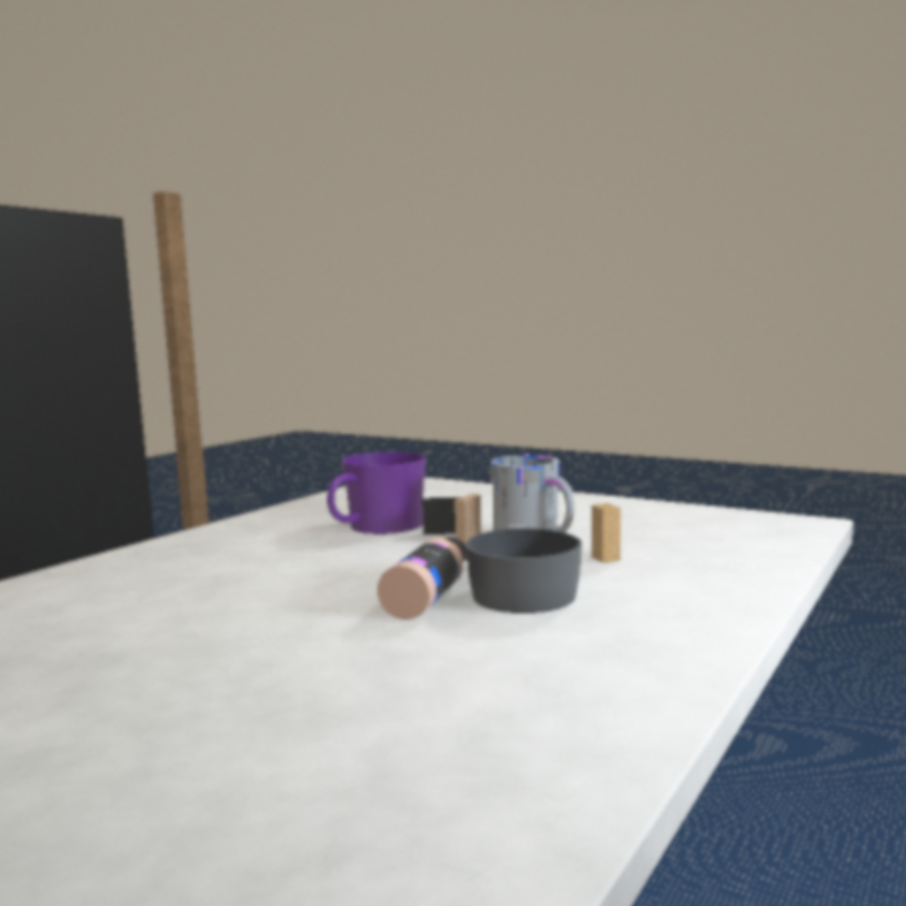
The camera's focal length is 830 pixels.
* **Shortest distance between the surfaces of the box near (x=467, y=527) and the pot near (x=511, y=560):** 12cm
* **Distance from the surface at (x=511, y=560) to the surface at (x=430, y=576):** 7cm
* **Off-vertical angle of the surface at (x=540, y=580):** 5 deg
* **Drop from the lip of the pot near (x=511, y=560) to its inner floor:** 5cm
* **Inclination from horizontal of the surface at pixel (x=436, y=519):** 90 deg
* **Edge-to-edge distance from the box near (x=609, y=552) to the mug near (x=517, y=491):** 2cm
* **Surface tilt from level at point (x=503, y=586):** 84 deg
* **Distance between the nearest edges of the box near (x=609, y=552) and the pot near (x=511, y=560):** 7cm
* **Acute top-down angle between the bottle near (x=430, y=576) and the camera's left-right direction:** 71 deg
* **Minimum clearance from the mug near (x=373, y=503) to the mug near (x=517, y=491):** 10cm
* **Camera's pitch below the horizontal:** 9 deg
